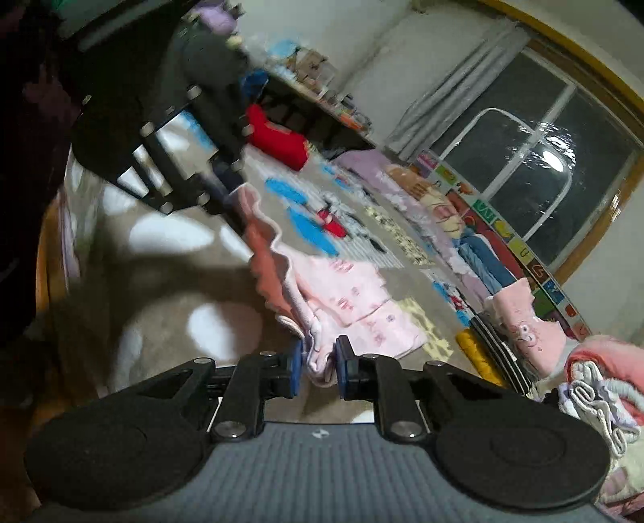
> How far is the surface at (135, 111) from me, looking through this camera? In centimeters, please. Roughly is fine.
13 centimeters
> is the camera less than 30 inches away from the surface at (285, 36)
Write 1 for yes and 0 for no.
0
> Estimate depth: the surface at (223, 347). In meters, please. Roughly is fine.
0.22 meters
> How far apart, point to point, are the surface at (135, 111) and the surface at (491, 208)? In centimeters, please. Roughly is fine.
192 centimeters
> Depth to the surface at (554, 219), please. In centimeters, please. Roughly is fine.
142 centimeters
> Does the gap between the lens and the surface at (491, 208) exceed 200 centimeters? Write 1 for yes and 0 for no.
0
